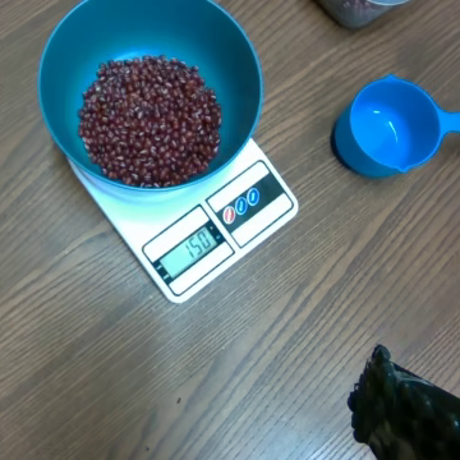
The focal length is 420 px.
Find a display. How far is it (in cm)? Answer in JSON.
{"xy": [191, 249], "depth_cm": 37.4}
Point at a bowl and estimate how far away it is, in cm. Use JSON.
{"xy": [111, 30], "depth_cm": 34.7}
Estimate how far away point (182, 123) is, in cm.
35.1
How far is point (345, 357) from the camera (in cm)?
38.4
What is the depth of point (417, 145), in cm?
39.7
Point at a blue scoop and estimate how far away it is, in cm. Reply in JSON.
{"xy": [392, 127], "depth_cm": 41.5}
